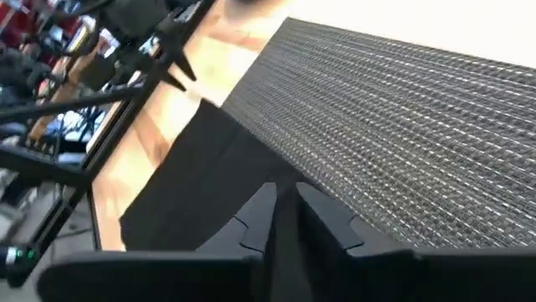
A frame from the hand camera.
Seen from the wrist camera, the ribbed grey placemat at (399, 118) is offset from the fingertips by 93 mm to the right.
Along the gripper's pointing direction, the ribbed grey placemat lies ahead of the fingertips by 114 mm.
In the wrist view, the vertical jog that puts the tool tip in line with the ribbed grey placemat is 5 mm up.
